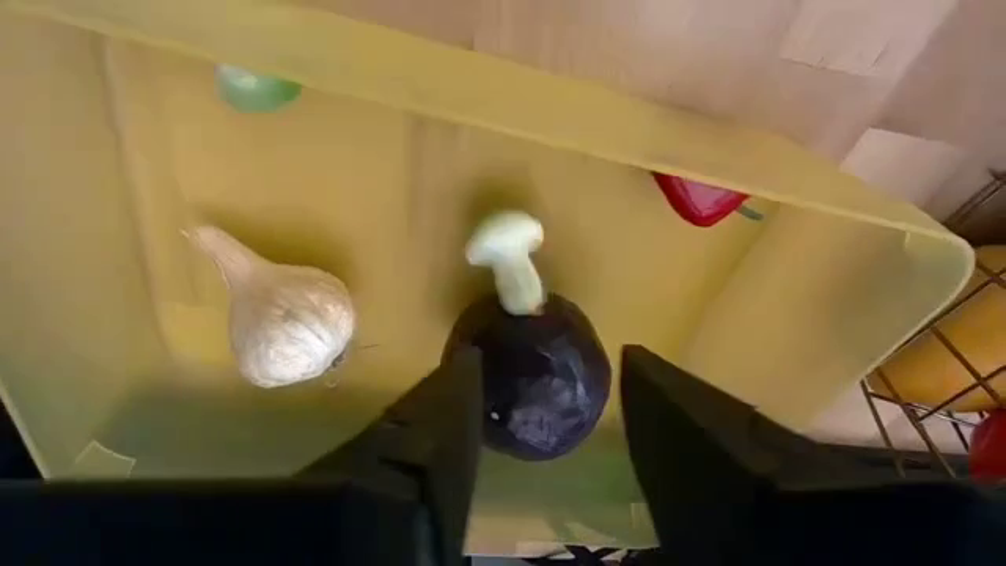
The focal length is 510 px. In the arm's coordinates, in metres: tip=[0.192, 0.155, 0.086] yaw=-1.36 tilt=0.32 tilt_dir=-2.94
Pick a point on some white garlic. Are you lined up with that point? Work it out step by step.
White garlic: at (282, 319)
Spot straight below the gripper: (535, 164)
Gap right in the picture ≈ -0.091 m
Gap up in the picture ≈ -0.044 m
Picture right, in the arm's axes = (cos(yaw), sin(yaw)) = (cos(-1.36), sin(-1.36)) = (0.209, -0.978)
Picture up, in the arm's axes = (-sin(yaw), cos(yaw)) = (0.978, 0.209)
Move = gap right * picture right + gap up * picture up = -0.091 * (0.209, -0.978) + (-0.044) * (0.978, 0.209) = (-0.062, 0.080) m
Goal = tip + move = (0.192, 0.155) + (-0.062, 0.080) = (0.130, 0.235) m
Length of the move = sqrt((-0.062)^2 + 0.080^2) = 0.101 m
Lined up (within 0.02 m)? 0.101 >= 0.02, so no
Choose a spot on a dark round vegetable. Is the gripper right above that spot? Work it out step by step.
Dark round vegetable: at (527, 374)
Spot straight below the gripper: (535, 164)
Gap right in the picture ≈ -0.002 m
Gap up in the picture ≈ -0.069 m
Picture right, in the arm's axes = (cos(yaw), sin(yaw)) = (cos(-1.36), sin(-1.36)) = (0.209, -0.978)
Picture up, in the arm's axes = (-sin(yaw), cos(yaw)) = (0.978, 0.209)
Move = gap right * picture right + gap up * picture up = -0.002 * (0.209, -0.978) + (-0.069) * (0.978, 0.209) = (-0.068, -0.012) m
Goal = tip + move = (0.192, 0.155) + (-0.068, -0.012) = (0.124, 0.143) m
Length of the move = sqrt((-0.068)^2 + (-0.012)^2) = 0.069 m
Lined up (within 0.02 m)? 0.069 >= 0.02, so no
